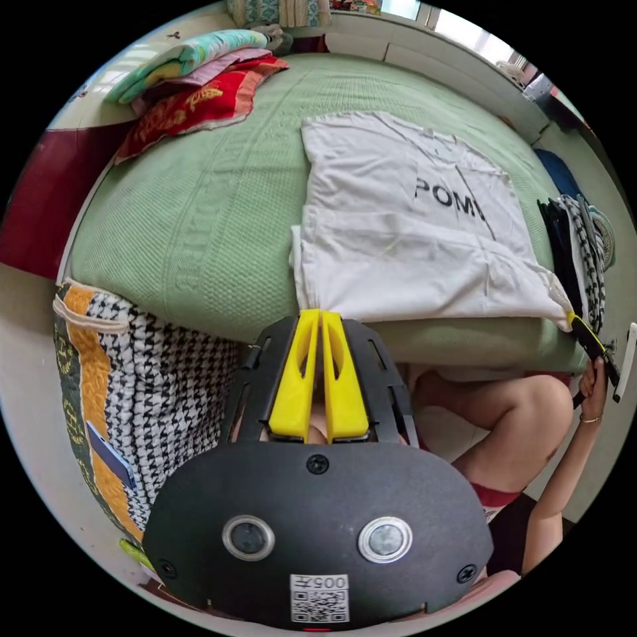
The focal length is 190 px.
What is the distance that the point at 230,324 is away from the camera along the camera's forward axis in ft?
0.803

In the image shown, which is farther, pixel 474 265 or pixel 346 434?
pixel 474 265

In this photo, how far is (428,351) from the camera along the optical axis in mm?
254

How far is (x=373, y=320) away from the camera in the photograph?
232mm

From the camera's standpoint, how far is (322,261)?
225 millimetres

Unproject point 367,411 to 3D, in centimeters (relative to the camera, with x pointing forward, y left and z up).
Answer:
(6.9, -1.8, -3.5)

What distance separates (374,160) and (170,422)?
64.8 centimetres

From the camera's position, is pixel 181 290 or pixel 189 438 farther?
pixel 189 438

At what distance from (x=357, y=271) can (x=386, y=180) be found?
0.166 meters

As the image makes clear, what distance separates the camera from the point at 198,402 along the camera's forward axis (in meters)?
0.390

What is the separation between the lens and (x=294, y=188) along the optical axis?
0.233 m

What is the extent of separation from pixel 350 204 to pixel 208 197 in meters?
0.227

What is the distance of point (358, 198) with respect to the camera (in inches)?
9.03

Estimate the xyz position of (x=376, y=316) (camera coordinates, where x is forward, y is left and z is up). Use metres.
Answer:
(0.230, -0.069, 0.010)

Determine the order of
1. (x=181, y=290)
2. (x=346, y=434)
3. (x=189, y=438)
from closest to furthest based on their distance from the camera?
1. (x=346, y=434)
2. (x=181, y=290)
3. (x=189, y=438)

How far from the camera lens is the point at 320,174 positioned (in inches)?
8.91

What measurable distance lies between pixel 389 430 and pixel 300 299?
18.6 centimetres

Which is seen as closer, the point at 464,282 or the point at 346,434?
the point at 346,434

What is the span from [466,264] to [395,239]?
0.428 feet

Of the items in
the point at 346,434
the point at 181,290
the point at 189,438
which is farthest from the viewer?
the point at 189,438

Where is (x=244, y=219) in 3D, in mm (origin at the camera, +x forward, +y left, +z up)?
(231, 111, 151)

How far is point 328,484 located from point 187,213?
0.357 meters

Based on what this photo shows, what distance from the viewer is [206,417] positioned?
41.9cm
